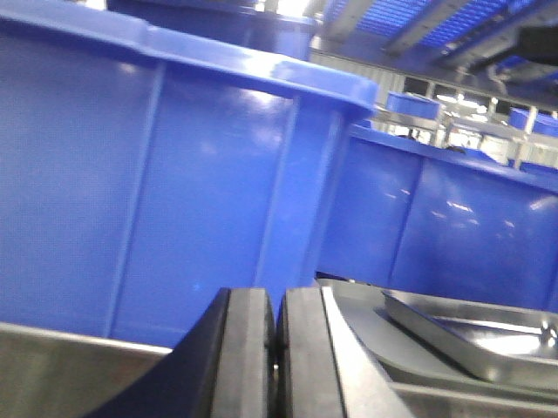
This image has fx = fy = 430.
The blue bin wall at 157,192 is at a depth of 230 mm.
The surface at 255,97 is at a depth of 229 mm.
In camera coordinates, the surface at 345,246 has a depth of 514 mm.
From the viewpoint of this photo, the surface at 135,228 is 230 mm away.
